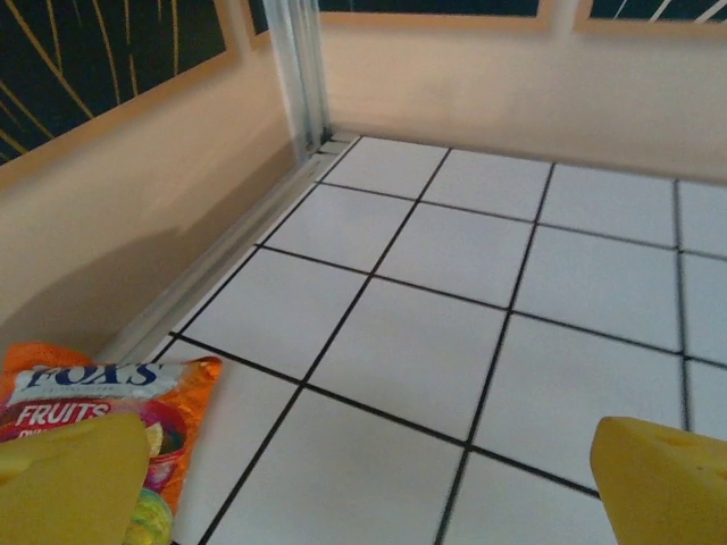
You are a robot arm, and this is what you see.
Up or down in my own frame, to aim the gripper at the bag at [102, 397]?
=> Down
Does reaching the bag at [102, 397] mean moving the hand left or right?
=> Left
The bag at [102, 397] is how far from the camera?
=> 227 millimeters
